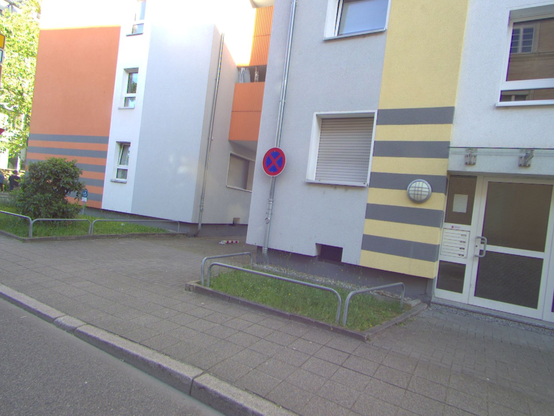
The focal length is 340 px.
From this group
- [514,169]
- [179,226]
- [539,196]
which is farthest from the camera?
[179,226]

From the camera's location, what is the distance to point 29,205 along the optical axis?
29.9 feet

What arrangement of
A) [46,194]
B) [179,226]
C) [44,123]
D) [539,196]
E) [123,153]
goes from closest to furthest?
1. [539,196]
2. [46,194]
3. [179,226]
4. [123,153]
5. [44,123]

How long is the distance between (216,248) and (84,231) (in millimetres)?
3671

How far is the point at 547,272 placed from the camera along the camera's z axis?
528cm

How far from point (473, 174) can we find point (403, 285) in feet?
7.11

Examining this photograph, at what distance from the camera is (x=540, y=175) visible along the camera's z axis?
513 centimetres

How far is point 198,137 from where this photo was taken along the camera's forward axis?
11.9 metres

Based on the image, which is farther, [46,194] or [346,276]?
[46,194]

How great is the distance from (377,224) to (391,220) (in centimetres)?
27

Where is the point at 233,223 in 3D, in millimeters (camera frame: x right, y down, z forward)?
(-1856, 663, 14743)

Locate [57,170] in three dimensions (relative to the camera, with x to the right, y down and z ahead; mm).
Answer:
(-5783, -954, 9025)

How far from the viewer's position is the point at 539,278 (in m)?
5.33

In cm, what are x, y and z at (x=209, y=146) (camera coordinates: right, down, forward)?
(-238, -209, 1210)

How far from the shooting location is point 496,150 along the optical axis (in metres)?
5.40

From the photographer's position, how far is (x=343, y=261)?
644 centimetres

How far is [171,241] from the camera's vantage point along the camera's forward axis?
1054cm

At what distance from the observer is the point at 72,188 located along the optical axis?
934 centimetres

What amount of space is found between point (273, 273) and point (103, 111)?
37.0ft

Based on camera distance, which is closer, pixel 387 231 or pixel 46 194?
pixel 387 231

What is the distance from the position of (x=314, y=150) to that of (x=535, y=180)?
376 cm

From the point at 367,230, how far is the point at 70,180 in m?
7.78

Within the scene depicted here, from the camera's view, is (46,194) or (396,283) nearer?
(396,283)
